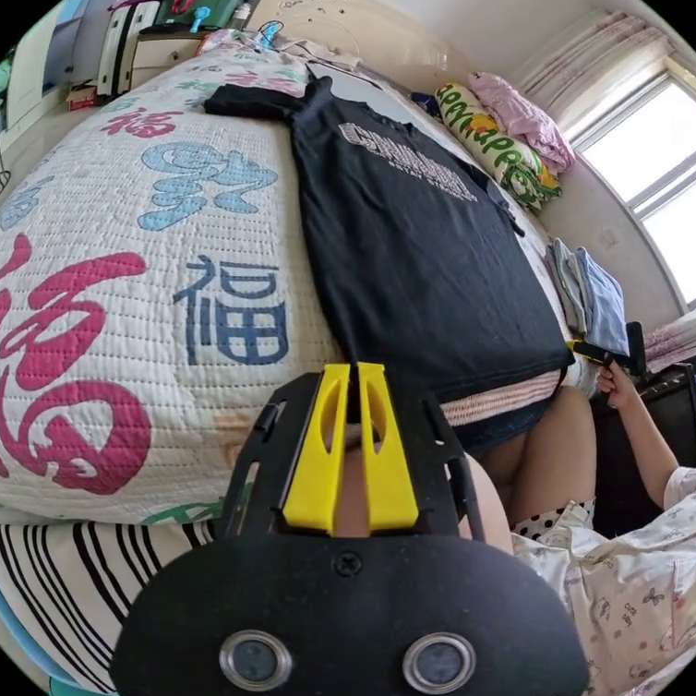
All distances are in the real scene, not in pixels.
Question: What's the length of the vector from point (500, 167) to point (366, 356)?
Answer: 165 cm.

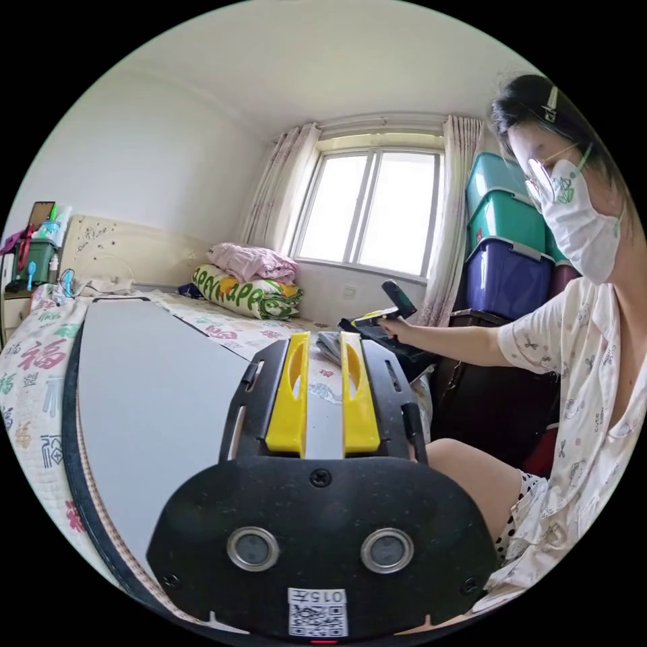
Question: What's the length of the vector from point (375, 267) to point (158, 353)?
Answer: 186 cm.

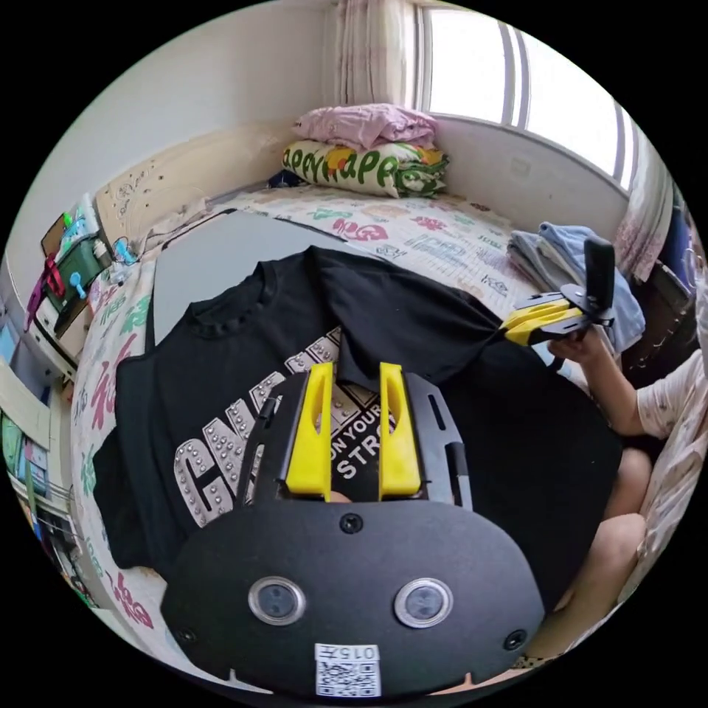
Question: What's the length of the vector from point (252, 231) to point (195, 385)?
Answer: 61 cm.

